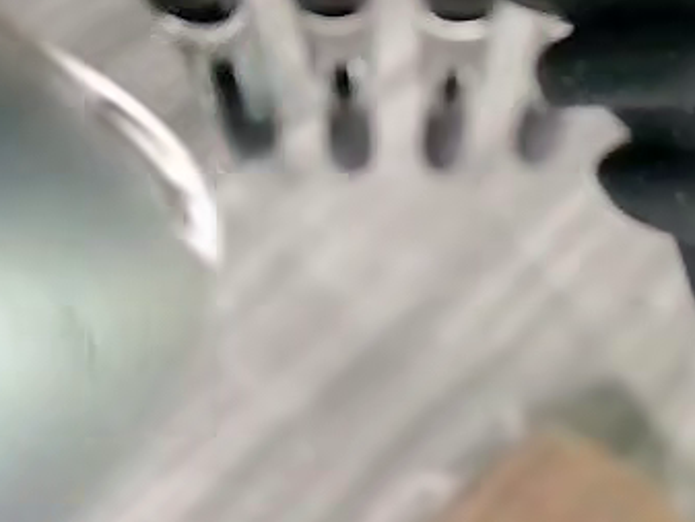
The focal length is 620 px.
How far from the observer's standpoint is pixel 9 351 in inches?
3.20

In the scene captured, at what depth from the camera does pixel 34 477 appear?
0.087 m

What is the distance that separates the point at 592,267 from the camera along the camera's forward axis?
0.665 metres

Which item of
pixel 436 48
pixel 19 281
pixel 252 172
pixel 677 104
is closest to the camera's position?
pixel 677 104

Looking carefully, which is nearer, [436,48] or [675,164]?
[675,164]

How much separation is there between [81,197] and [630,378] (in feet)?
2.357

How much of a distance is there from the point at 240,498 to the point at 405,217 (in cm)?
30.5

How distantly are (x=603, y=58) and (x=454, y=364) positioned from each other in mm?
584

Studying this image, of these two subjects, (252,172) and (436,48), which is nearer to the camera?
(436,48)

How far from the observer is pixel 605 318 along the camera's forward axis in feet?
2.226

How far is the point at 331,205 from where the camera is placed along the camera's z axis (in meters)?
0.569

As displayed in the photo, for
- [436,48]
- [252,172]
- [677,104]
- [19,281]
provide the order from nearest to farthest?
[677,104] → [19,281] → [436,48] → [252,172]

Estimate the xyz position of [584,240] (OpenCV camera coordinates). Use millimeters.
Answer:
(254, -21, 657)

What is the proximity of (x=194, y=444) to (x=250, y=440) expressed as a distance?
5.0cm

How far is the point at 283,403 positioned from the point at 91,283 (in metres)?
0.500

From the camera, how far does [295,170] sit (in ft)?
1.825

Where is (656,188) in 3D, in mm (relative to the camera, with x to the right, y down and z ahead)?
(34, -8, 67)

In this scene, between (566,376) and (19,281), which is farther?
(566,376)

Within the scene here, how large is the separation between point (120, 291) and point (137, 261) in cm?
1.3

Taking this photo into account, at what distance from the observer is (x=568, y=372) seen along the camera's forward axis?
0.671m

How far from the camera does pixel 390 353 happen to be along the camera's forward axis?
0.604 metres

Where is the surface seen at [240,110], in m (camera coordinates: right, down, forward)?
(-0.025, -0.036, 0.151)

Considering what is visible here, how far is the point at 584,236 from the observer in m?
0.657
